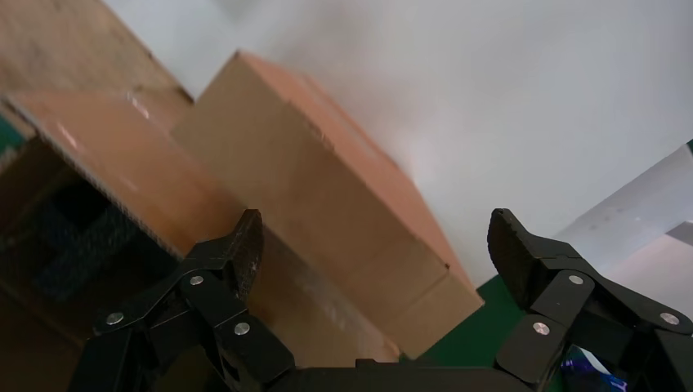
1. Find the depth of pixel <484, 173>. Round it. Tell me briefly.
Pixel <484, 173> has a depth from the camera of 43 cm.
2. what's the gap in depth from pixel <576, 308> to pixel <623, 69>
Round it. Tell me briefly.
The depth gap between pixel <576, 308> and the farther pixel <623, 69> is 31 cm.
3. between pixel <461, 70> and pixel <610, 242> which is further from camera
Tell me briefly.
Of the pair pixel <461, 70> and pixel <610, 242>, the one farther out is pixel <610, 242>.
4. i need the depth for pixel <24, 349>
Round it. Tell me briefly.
The camera is separated from pixel <24, 349> by 38 cm.
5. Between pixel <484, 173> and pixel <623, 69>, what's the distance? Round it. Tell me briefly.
Pixel <484, 173> and pixel <623, 69> sit about 19 cm from each other.
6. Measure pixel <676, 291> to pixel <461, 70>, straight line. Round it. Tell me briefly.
The distance of pixel <676, 291> from pixel <461, 70> is about 90 cm.
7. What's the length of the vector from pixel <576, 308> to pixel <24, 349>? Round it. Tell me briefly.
From pixel <576, 308> to pixel <24, 349> it is 52 cm.
